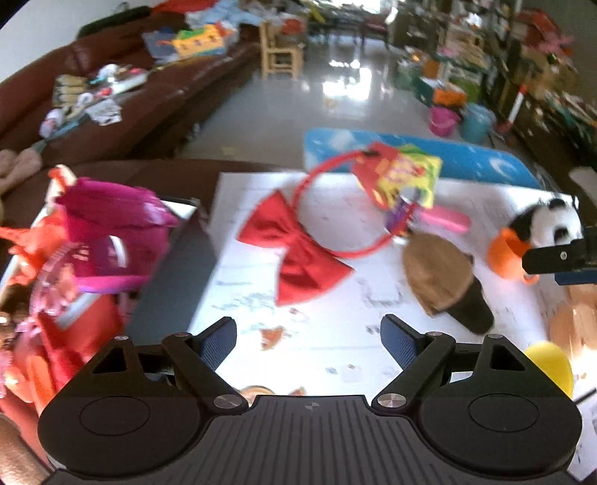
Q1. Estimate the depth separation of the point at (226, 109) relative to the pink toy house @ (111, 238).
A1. 1.55 m.

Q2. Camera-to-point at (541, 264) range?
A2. 0.15 m.

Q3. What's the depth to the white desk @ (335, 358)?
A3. 0.27 m.

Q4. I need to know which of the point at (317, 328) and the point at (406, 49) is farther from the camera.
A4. The point at (406, 49).

